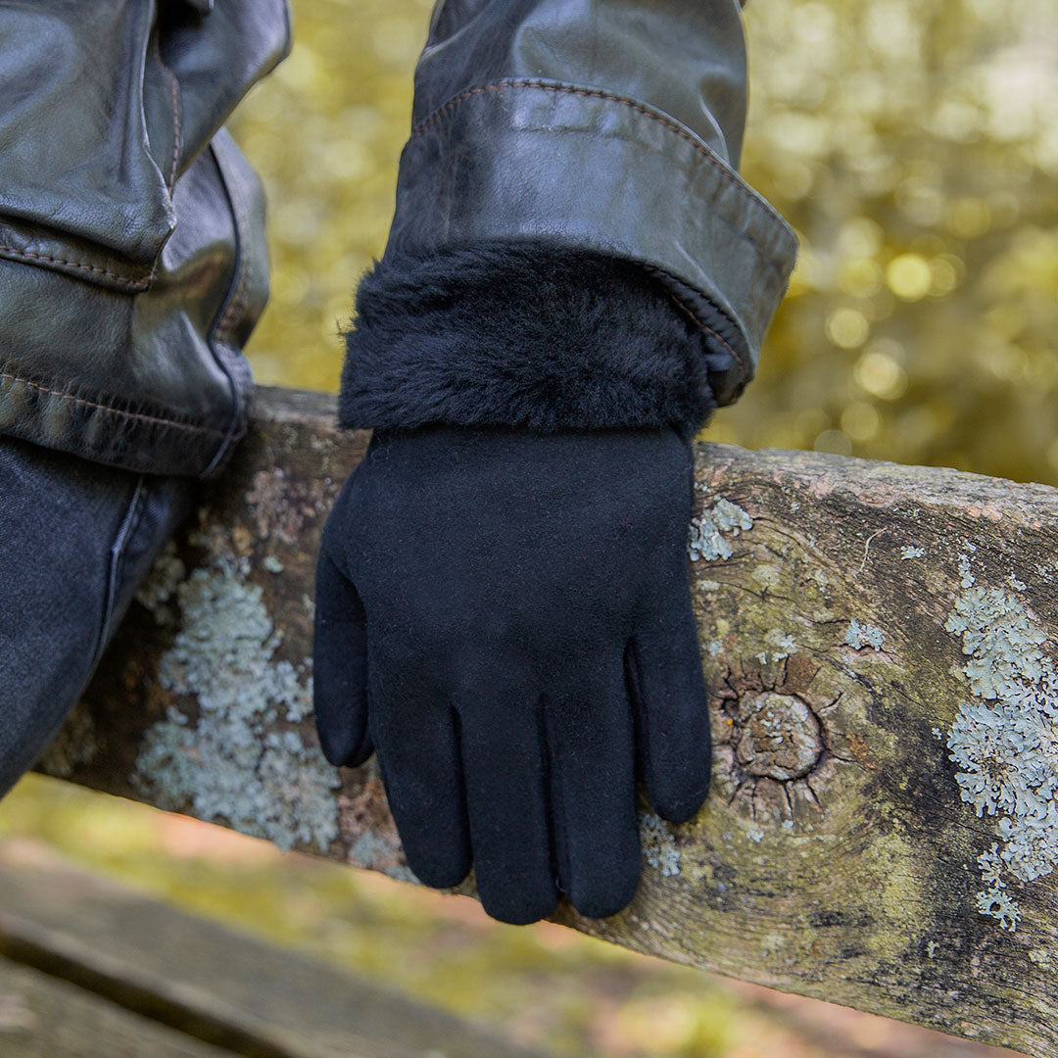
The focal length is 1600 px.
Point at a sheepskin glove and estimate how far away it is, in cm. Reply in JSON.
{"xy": [516, 569], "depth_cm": 54.8}
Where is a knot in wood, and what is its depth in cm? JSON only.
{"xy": [778, 737], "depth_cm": 57.2}
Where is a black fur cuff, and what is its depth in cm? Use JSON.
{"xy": [524, 344], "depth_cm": 54.2}
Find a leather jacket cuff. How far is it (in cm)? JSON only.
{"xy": [599, 202], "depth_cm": 54.7}
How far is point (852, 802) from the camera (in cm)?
56.4
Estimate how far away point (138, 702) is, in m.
0.708
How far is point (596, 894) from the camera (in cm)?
58.0
